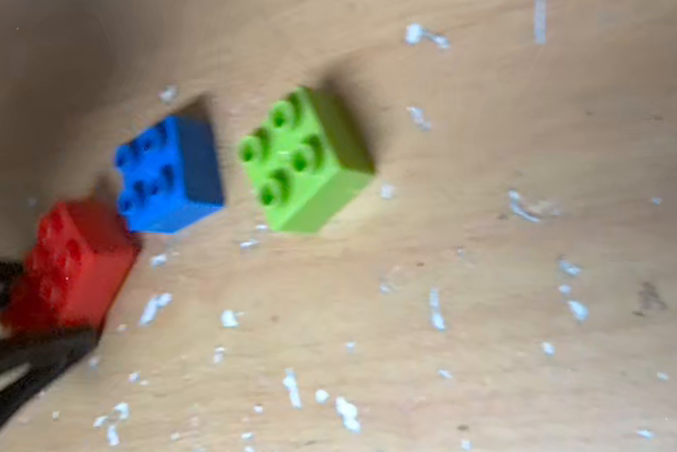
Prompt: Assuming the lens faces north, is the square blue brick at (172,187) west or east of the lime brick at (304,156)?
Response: West.

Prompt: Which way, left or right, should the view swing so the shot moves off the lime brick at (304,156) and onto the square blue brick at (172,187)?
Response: Left.

